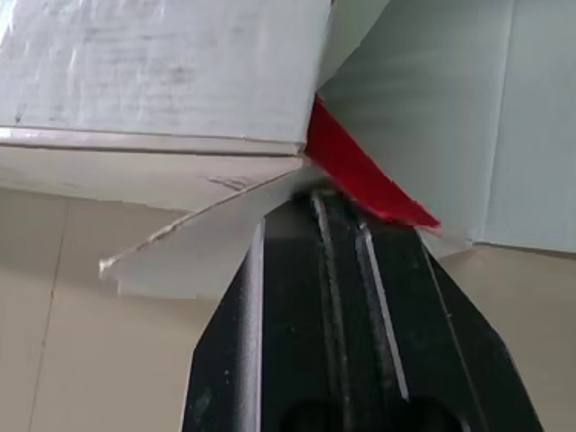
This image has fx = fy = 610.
distance camera the spot at (141, 115)
Answer: 4.0 in
What's the range from the camera to the spot at (216, 147)?
Answer: 3.6 in
Range to the spot at (51, 98)?
Answer: 4.5 in
Okay, the spot at (536, 239) versus the spot at (293, 276): which one's closer to the camera?
Answer: The spot at (293, 276)
At what distance from the camera does the spot at (477, 268) appear?
Answer: 5.8 in
